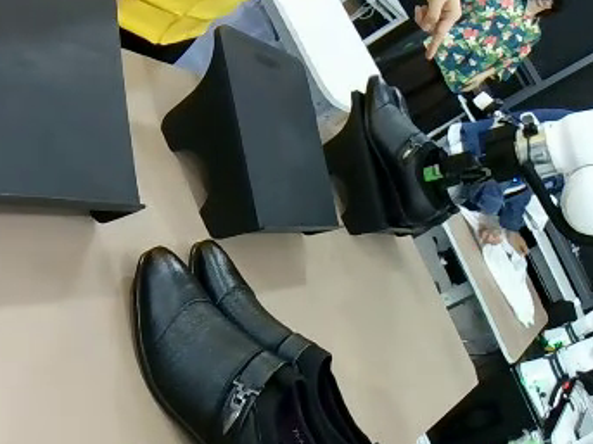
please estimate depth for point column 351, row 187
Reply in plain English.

About 41 inches.

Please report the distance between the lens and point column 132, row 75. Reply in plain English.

Roughly 29 inches.

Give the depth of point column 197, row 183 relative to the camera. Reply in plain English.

It's about 29 inches away.

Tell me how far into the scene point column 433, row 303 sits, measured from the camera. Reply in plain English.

It's about 48 inches away.

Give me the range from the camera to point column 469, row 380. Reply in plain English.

46 inches or so.

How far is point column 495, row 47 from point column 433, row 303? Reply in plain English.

Around 100 inches, point to point.

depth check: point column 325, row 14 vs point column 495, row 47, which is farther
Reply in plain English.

Looks like point column 495, row 47.

